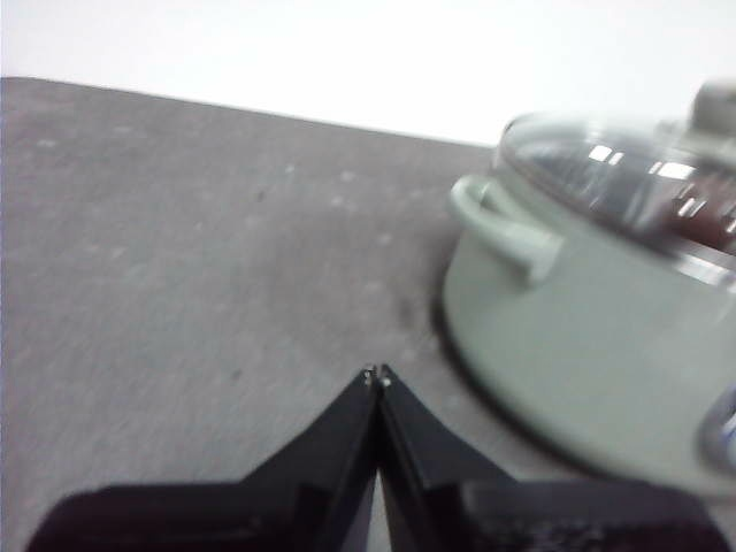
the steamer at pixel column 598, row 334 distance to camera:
25 cm
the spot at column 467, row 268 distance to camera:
32 cm
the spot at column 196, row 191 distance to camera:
50 cm
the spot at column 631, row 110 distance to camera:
85 cm
